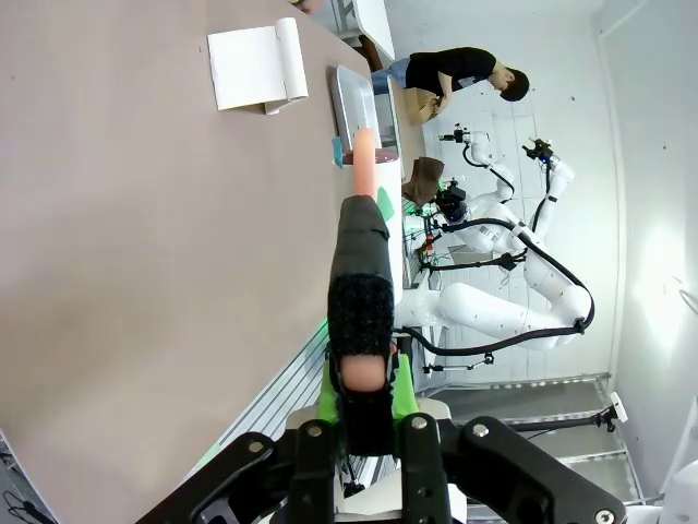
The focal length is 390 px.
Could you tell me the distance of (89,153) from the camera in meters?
0.254

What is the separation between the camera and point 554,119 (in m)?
3.282

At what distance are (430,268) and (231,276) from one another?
2621 millimetres

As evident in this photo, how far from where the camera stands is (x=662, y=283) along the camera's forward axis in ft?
8.275

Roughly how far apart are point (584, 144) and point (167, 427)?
4030 millimetres

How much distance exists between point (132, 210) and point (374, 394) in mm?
292

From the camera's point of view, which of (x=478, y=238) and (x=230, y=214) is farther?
(x=478, y=238)

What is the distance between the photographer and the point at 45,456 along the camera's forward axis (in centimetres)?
19.5

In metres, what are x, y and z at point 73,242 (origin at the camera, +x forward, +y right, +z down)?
(0.243, -0.214, -0.030)

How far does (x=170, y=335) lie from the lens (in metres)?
0.343

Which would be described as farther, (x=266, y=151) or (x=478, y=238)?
(x=478, y=238)

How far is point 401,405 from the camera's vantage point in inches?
4.63

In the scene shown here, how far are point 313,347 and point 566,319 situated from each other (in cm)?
77.8

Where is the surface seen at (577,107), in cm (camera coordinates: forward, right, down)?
(314.0, 213.0, -168.8)

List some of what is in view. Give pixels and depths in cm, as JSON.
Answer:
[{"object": "table", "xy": [153, 241], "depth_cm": 32.8}]

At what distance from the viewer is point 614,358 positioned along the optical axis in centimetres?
366.9

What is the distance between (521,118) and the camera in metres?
3.422

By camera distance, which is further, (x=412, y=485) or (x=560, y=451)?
(x=560, y=451)
